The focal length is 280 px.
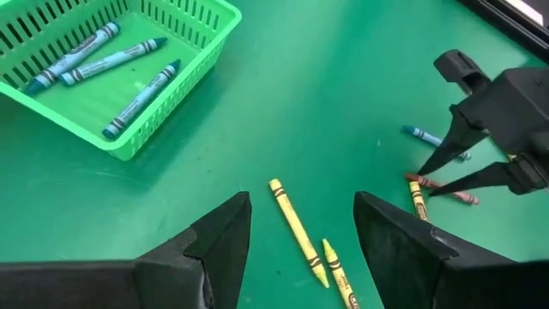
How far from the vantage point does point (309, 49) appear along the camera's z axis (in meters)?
0.32

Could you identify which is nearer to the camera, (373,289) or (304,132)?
(373,289)

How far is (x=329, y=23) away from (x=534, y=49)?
1.361 ft

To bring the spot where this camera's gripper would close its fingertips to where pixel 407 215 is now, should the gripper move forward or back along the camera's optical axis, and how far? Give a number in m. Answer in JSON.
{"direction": "back", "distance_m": 0.027}

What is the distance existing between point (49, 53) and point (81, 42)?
0.086ft

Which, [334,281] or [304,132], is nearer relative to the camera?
[334,281]

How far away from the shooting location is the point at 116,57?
0.739ft

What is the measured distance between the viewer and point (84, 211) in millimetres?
188

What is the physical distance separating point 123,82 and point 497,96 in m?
0.30

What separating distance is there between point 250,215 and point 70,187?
16.0 cm

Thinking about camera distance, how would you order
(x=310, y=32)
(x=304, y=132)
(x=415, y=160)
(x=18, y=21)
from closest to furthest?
(x=18, y=21) → (x=304, y=132) → (x=415, y=160) → (x=310, y=32)

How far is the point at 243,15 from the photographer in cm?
31.0

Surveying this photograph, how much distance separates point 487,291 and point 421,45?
44.3 cm

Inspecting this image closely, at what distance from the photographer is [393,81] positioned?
352 millimetres

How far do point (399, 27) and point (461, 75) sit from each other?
0.660ft

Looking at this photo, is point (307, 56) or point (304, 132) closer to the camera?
point (304, 132)

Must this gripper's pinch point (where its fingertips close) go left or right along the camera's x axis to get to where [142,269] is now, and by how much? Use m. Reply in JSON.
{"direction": "left", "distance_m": 0.028}

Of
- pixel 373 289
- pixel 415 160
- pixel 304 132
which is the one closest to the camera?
pixel 373 289

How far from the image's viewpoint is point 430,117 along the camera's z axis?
348 millimetres

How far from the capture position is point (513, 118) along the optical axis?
20.4 centimetres

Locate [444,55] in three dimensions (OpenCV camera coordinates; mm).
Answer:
(157, -95, 257)

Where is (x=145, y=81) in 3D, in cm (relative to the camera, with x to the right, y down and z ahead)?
(-11.2, -6.4, 23.5)

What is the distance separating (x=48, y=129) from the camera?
200 millimetres

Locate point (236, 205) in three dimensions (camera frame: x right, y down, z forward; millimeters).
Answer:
(-13, 16, 92)

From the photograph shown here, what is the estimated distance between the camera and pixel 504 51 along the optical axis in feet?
1.58

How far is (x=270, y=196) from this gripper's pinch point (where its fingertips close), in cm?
13.0

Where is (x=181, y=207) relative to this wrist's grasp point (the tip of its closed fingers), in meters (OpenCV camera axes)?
(-0.082, 0.019, 0.101)
